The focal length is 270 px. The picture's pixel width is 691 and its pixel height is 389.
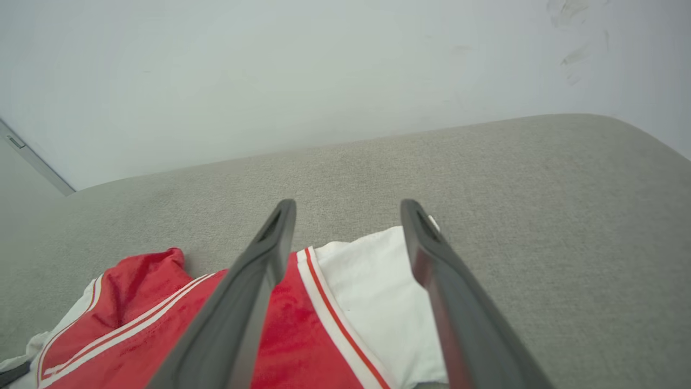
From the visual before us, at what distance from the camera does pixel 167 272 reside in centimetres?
25.2

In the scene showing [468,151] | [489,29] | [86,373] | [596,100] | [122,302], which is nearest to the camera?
[86,373]

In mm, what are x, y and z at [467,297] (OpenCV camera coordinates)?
(32, 28, 68)

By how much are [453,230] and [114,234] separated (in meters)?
0.447

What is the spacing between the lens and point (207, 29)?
1.672 feet

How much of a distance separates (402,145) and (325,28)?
0.286 m

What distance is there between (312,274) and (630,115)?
2.500 ft

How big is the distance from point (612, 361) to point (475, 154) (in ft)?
0.785

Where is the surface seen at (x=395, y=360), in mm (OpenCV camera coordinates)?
(36, 117, 178)

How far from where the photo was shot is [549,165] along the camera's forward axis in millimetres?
294

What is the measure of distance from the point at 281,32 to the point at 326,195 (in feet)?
1.219

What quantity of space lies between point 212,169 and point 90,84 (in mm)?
449

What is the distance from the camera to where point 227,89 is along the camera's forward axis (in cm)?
58.3

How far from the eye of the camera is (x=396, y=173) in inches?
13.19

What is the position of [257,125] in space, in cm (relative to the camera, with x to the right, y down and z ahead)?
(-21.0, -15.8, 63.3)

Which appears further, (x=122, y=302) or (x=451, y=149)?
(x=451, y=149)

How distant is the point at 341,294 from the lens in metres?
0.220

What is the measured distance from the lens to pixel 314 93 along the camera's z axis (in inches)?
22.54

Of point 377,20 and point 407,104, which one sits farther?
point 407,104

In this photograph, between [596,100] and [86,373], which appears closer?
[86,373]

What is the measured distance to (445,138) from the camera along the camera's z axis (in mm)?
391

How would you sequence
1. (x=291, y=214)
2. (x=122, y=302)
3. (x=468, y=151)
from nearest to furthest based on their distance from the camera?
(x=291, y=214) < (x=122, y=302) < (x=468, y=151)

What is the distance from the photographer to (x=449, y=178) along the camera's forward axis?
0.307 metres
